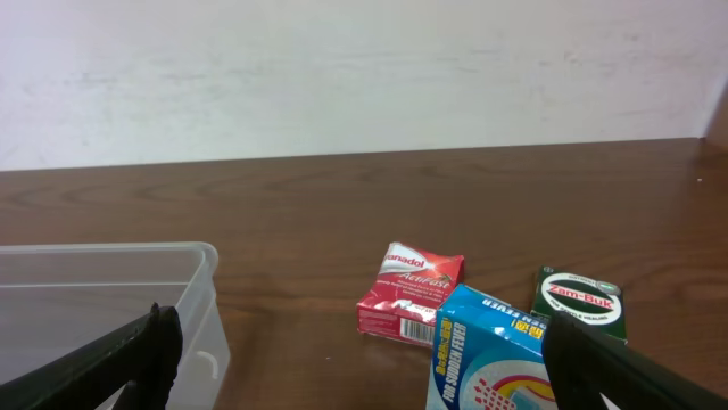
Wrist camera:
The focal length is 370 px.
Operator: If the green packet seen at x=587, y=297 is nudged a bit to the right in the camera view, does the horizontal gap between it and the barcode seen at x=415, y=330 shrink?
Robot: No.
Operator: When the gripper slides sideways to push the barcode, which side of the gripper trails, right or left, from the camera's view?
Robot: Left.
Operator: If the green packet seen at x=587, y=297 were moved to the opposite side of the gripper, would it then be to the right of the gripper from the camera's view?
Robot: No.
